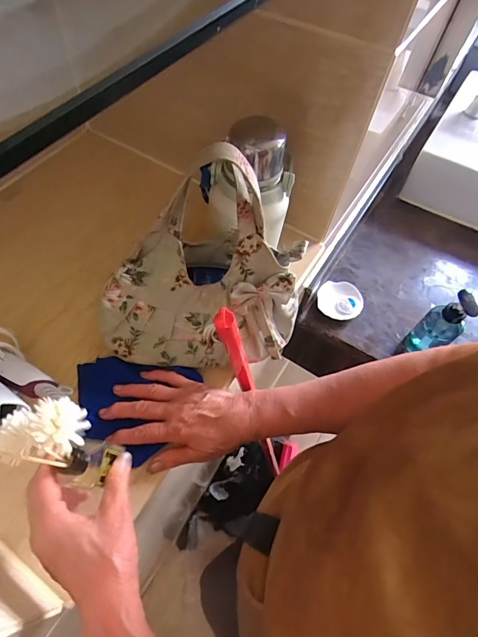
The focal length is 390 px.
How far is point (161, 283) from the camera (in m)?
0.362
